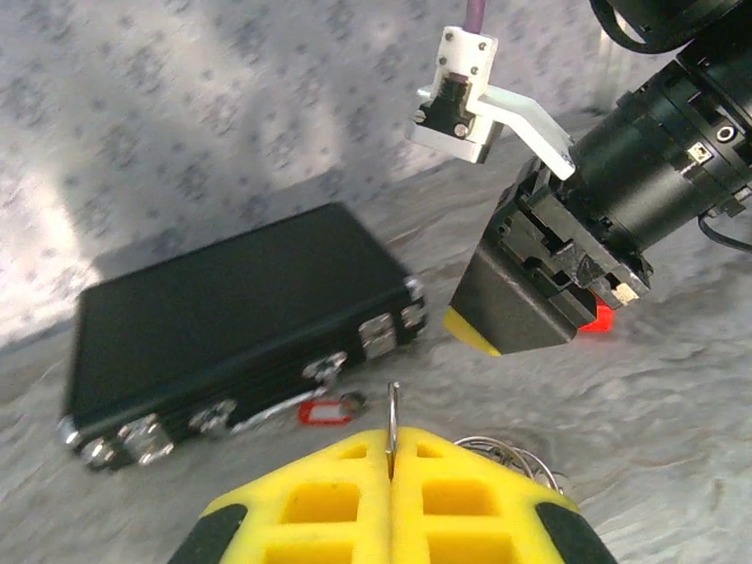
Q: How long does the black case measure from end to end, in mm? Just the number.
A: 287
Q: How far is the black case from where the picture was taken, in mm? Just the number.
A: 374
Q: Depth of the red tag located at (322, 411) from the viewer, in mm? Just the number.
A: 384
